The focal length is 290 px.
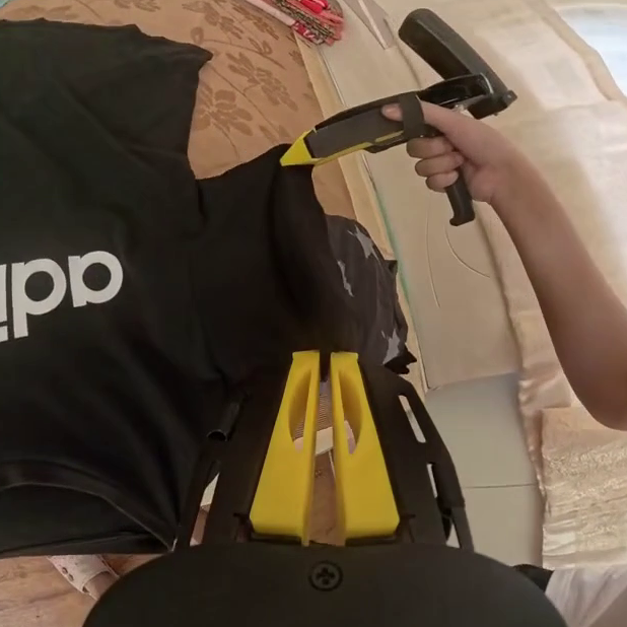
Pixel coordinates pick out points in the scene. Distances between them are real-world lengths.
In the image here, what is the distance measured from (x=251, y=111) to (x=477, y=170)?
0.478m

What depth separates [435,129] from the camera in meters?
0.202

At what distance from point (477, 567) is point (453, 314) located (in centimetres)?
74.5

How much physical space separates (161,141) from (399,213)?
0.617 m

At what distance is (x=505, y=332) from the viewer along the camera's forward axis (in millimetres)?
631

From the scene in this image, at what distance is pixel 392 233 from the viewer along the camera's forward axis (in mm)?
763

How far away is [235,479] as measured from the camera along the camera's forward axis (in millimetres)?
66

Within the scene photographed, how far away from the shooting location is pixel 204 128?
39.2cm

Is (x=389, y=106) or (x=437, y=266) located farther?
(x=437, y=266)

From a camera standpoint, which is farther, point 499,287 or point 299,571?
point 499,287

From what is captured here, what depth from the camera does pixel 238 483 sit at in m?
0.065

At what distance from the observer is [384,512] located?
0.189 ft

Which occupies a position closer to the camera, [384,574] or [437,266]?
[384,574]

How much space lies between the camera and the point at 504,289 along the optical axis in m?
0.618

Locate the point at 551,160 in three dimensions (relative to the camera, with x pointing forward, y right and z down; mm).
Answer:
(501, 567, -405)

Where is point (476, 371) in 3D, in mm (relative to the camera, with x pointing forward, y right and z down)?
(681, 440, 147)

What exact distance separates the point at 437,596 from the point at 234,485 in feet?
0.182

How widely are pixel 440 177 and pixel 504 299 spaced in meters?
0.546

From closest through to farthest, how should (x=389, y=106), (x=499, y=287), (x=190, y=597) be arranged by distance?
1. (x=190, y=597)
2. (x=389, y=106)
3. (x=499, y=287)

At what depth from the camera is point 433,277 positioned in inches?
28.29

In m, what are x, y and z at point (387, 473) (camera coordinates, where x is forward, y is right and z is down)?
(0.068, 0.020, 0.043)

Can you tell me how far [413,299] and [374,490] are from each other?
0.739 meters

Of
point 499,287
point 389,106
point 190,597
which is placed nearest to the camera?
point 190,597
